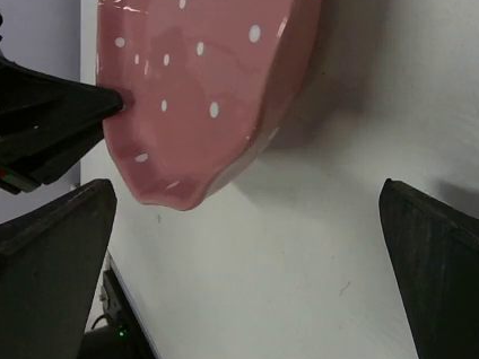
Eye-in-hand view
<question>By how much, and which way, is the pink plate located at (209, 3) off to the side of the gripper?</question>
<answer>That's 1.8 cm left.</answer>
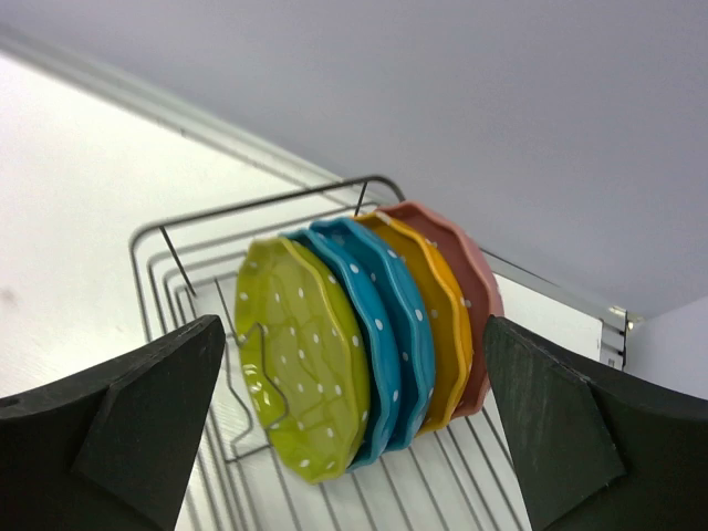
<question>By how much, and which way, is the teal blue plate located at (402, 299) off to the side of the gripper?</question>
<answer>That's 3.3 cm right.</answer>
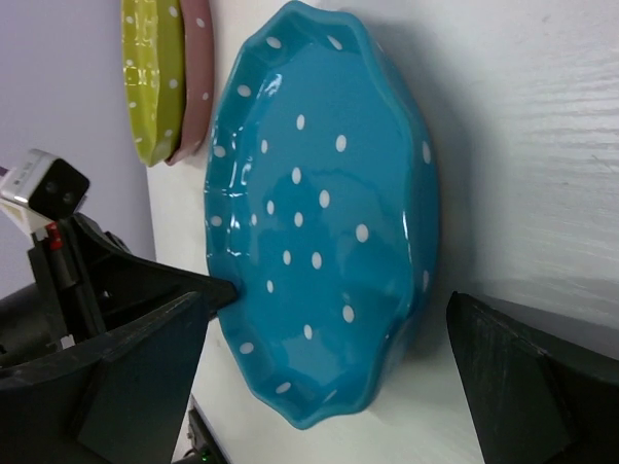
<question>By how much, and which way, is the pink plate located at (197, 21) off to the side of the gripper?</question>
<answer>That's 9.7 cm left.</answer>
